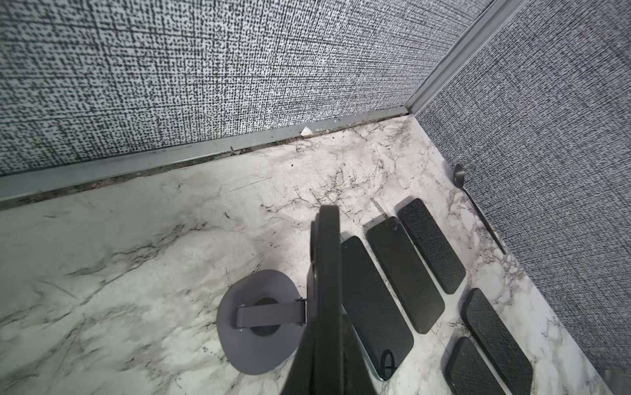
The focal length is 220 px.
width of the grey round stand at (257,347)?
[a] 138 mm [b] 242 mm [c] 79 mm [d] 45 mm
[c]
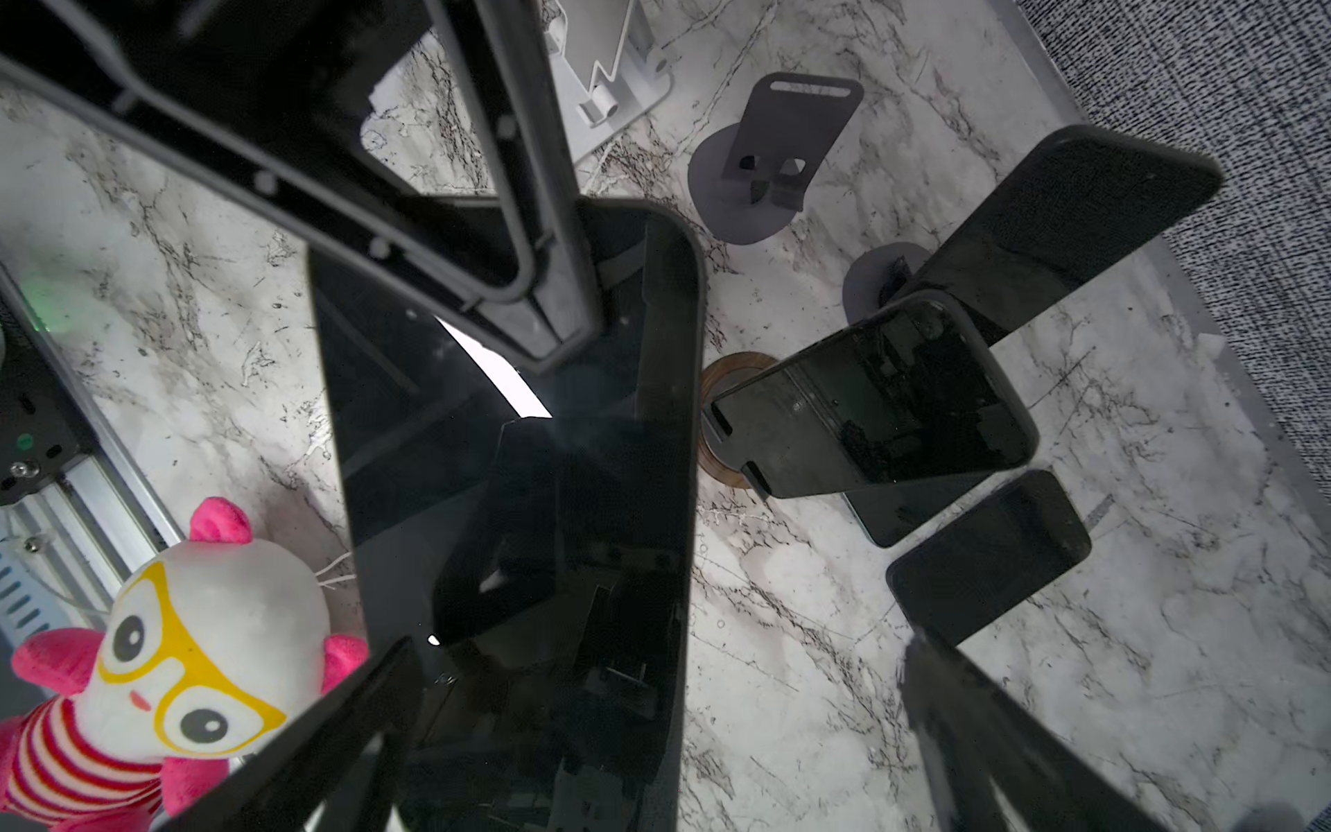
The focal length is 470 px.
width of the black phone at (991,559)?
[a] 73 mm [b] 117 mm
[a]
